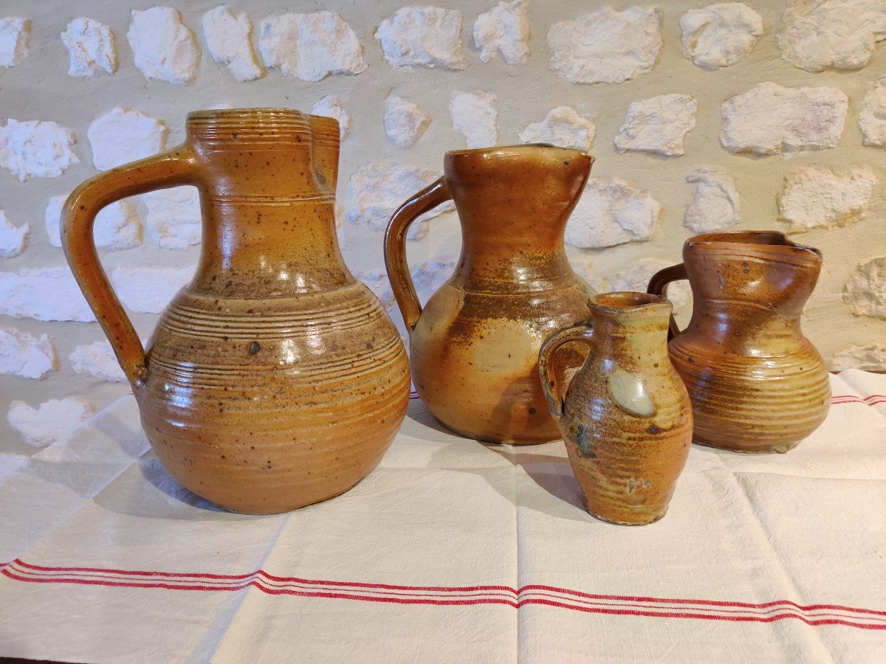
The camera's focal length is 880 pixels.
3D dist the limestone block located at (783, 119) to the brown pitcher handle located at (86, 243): 0.64m.
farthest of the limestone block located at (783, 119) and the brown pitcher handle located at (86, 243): The limestone block.
